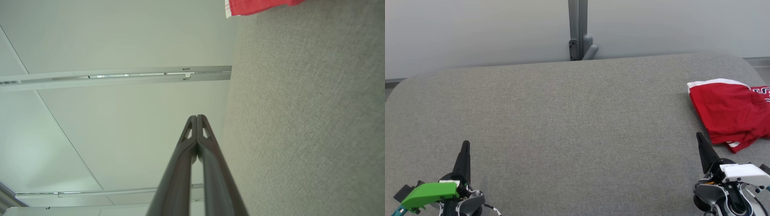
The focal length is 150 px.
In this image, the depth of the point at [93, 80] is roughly 64.3 centimetres.
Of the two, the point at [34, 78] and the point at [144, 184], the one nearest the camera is the point at [34, 78].
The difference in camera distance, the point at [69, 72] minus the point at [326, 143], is 48.8 centimetres.
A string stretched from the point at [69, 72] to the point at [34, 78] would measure 17.0 centimetres.
